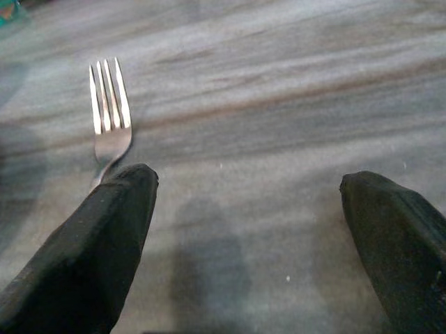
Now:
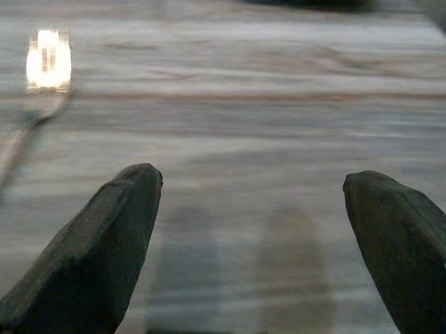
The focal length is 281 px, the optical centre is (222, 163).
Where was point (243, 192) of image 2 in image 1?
hidden
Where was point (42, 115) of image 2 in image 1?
[115, 155]
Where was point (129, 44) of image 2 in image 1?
[181, 55]
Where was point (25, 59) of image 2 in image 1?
[85, 97]
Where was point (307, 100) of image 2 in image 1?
[417, 74]
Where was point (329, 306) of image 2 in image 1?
out of view
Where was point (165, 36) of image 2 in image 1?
[216, 36]
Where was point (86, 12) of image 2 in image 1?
[130, 32]
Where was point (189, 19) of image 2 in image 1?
[236, 11]
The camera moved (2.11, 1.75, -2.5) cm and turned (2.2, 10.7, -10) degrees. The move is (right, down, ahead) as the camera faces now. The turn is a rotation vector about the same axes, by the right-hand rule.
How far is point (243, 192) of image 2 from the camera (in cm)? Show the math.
Match in image 1: hidden, so can't triangulate
Depth by eye ≈ 13.4 cm
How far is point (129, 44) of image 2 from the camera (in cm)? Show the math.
Match in image 1: (181, 55)
Lens distortion: small
Corrected for the turn = (181, 55) rotated by (-2.2, -10.7, 10) degrees = (146, 53)
Parallax in x = 146 - 129 = 17 px
Pixels from centre = 146 - 222 = -76 px
Depth = (focal length · move right - pixels from centre · move ahead) / parallax = (281 · 2.11 - (-76) · (-2.5)) / 17 = (592.91 - 190) / 17 = 402.91 / 17 = 23.7 cm
